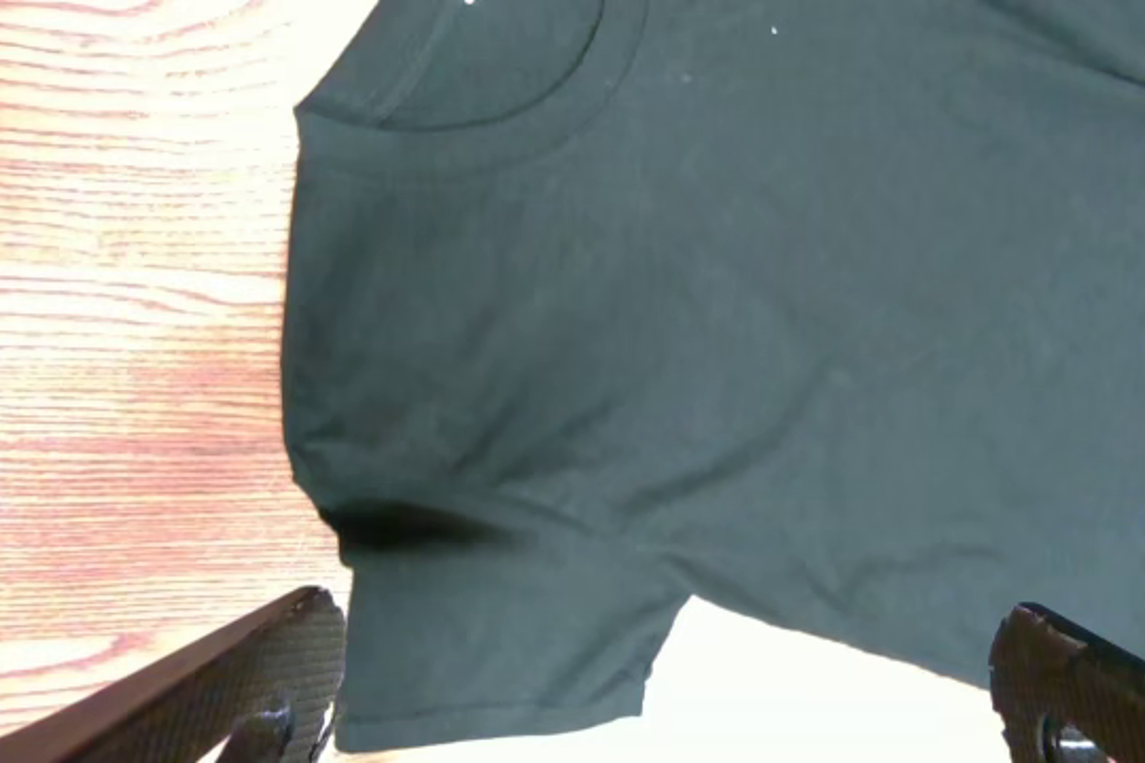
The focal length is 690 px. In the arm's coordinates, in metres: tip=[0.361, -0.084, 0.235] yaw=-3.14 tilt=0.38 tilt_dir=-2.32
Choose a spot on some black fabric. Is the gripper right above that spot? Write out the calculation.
Black fabric: at (819, 325)
Spot straight below the gripper: (537, 364)
Offset right in the picture ≈ 0.143 m
Offset up in the picture ≈ 0.017 m
Picture right, in the arm's axes = (cos(yaw), sin(yaw)) = (cos(-3.14), sin(-3.14)) = (-1.000, -0.002)
Picture up, in the arm's axes = (-sin(yaw), cos(yaw)) = (0.002, -1.000)
Move = offset right * picture right + offset up * picture up = 0.143 * (-1.000, -0.002) + 0.017 * (0.002, -1.000) = (-0.143, -0.017) m
Goal = tip + move = (0.361, -0.084) + (-0.143, -0.017) = (0.218, -0.101) m
Length of the move = sqrt((-0.143)^2 + (-0.017)^2) = 0.144 m
Lined up (within 0.02 m)? 0.144 >= 0.02, so no
